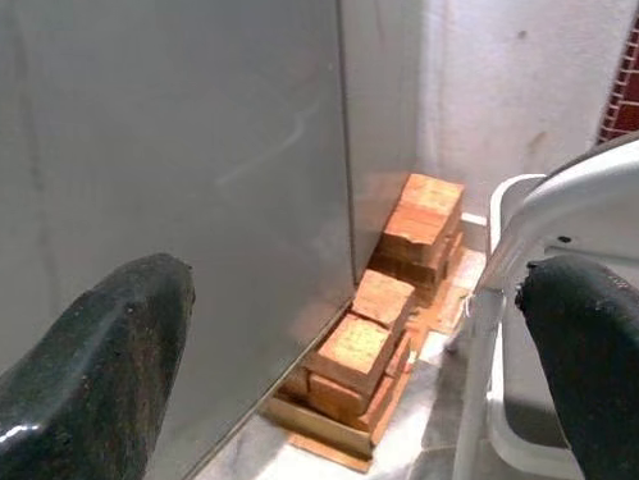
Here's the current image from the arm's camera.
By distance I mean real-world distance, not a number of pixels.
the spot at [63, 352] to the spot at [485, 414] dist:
45.0 centimetres
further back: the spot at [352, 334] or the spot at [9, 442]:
the spot at [352, 334]
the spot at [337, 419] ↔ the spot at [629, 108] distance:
65.5 centimetres
